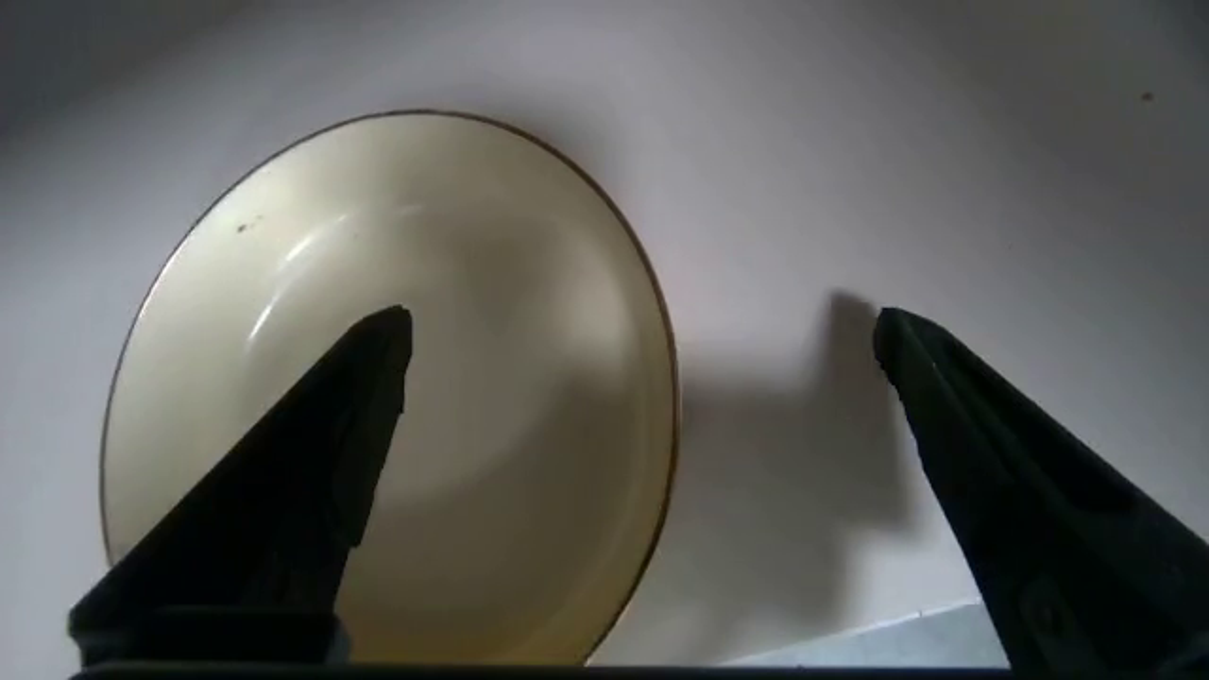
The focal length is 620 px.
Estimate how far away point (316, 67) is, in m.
0.235
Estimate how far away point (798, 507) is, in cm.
15.1
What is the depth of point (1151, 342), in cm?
13.7
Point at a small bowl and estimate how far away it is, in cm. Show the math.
Position in the image: (435, 359)
Edges: (154, 287), (670, 483)
Size in pixels = √((670 − 154)² + (483 − 287)²) = 552 px
Actual size ≈ 14.7 cm
Depth = focal length × actual size / size in pixels = 620 × 14.7 / 552 = 16.5 cm
